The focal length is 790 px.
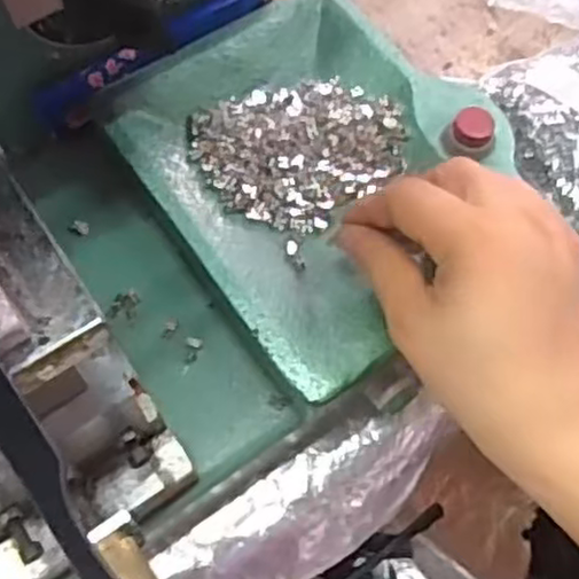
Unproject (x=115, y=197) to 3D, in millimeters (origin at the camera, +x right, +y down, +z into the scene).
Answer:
(-90, -48, 411)

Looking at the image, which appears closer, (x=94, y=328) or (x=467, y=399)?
(x=94, y=328)

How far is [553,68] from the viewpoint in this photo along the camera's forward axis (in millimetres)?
478

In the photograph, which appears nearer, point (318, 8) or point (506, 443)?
point (506, 443)

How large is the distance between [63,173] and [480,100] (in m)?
0.22

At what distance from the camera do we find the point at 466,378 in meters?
0.29

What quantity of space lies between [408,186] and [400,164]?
0.08 metres

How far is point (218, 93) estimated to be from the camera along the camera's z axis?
0.41 metres

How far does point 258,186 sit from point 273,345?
0.281 ft

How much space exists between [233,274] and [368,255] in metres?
0.06

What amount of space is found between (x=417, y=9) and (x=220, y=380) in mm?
311

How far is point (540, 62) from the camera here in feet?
1.58

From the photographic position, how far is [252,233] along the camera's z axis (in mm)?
377

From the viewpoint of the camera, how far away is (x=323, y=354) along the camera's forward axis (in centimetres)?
34.2

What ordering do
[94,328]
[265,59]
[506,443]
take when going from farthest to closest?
[265,59], [506,443], [94,328]

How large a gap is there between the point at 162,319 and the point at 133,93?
0.12 metres

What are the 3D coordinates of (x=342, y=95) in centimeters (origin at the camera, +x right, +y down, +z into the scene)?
(2.8, -10.2, 41.3)

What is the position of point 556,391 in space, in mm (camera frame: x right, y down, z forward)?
(97, 37, 284)

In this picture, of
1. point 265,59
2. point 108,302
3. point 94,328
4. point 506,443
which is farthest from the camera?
point 265,59

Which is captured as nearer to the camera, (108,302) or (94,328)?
(94,328)

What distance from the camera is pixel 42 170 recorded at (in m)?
0.41

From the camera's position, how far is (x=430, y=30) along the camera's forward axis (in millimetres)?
526

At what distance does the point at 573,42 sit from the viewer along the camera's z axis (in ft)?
1.64
